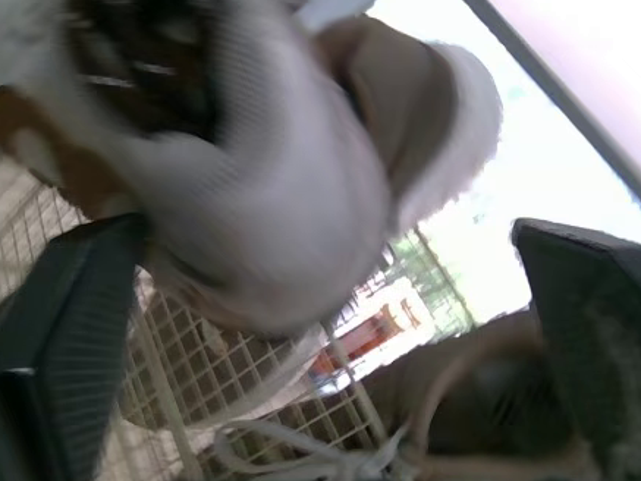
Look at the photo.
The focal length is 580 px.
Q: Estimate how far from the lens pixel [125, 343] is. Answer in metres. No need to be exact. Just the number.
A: 0.08
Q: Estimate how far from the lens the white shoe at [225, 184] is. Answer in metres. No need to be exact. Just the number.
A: 0.09
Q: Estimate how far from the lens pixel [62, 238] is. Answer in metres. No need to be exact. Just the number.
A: 0.08
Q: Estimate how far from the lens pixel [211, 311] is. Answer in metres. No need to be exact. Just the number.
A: 0.11
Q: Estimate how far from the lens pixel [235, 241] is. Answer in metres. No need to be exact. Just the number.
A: 0.09
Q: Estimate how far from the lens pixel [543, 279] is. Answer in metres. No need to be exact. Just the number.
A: 0.10
